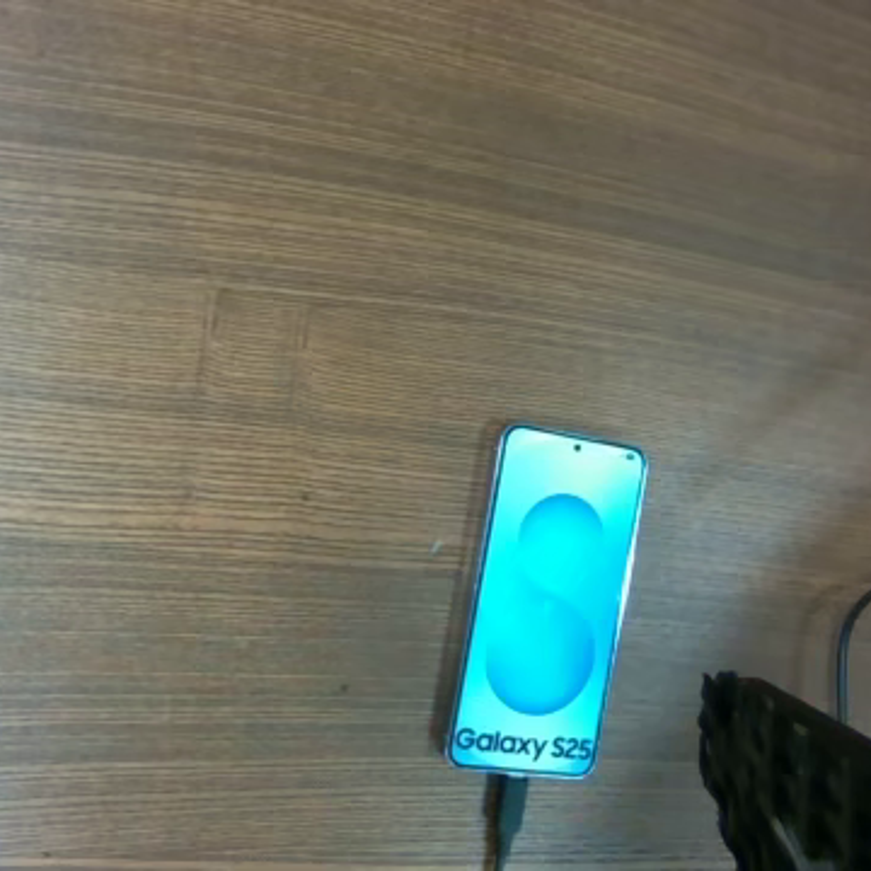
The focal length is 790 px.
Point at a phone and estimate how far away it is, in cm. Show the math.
Position in the image: (557, 545)
Endpoints: (519, 774), (577, 437)
Apparent span = √((577 - 519)² + (774 - 437)²) = 342 px
Actual span ≈ 14.5 cm
Distance from the camera = focal length × actual span / apparent span = 790 × 14.5 / 342 = 33.5 cm
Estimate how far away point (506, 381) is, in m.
0.336
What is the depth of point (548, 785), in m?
0.344
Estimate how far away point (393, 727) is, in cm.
32.5
